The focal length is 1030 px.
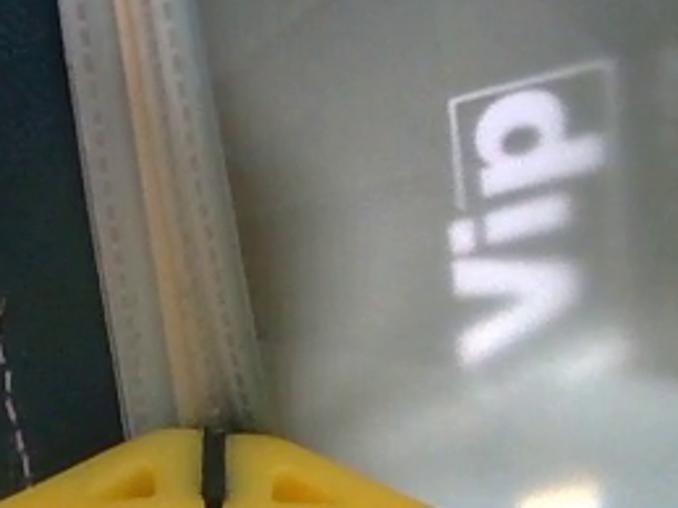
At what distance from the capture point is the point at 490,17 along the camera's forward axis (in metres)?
0.09

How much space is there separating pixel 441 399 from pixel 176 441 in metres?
0.03

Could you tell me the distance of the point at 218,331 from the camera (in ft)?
0.29

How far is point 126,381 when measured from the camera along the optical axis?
90 mm

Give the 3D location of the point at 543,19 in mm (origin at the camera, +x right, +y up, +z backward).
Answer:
(17, 20, -89)

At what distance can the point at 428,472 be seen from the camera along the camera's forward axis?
0.10m

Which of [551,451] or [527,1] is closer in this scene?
[527,1]

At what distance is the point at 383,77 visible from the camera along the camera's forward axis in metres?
0.09

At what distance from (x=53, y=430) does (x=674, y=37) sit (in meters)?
0.07

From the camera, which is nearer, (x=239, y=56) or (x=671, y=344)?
(x=239, y=56)

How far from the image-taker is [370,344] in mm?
95

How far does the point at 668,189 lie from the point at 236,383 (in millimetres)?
45

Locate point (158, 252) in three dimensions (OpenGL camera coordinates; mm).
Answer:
(-15, 0, -86)

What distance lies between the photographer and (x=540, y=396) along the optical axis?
0.10m

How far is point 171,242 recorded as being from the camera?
3.37 inches

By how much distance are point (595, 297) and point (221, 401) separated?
1.48 inches

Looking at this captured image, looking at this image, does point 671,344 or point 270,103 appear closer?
point 270,103

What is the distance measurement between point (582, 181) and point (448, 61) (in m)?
0.02

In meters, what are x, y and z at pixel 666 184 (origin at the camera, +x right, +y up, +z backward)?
(0.031, 0.007, -0.102)

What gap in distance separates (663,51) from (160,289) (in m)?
0.05

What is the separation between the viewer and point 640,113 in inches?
3.84
